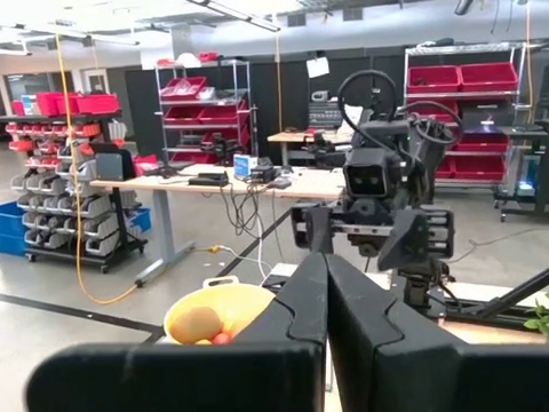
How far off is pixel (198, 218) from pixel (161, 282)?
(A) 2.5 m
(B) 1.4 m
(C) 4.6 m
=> (B) 1.4 m
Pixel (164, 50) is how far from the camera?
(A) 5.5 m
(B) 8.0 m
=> (A) 5.5 m
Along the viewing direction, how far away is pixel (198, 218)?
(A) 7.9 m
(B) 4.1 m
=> (B) 4.1 m
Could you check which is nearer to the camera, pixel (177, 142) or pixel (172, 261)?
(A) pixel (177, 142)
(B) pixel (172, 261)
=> (B) pixel (172, 261)
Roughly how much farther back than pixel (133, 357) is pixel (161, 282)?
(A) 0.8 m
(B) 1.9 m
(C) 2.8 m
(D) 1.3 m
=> (C) 2.8 m
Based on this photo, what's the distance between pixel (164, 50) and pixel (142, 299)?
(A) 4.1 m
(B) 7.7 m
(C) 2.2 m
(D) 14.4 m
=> (A) 4.1 m
